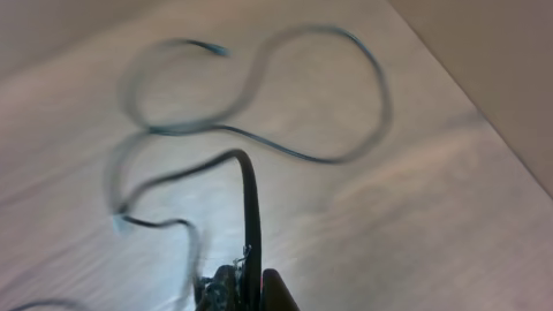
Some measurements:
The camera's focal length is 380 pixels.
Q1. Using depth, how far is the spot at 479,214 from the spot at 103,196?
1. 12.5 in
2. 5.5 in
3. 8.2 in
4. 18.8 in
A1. 4. 18.8 in

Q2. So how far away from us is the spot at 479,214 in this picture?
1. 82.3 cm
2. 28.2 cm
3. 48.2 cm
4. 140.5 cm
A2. 3. 48.2 cm

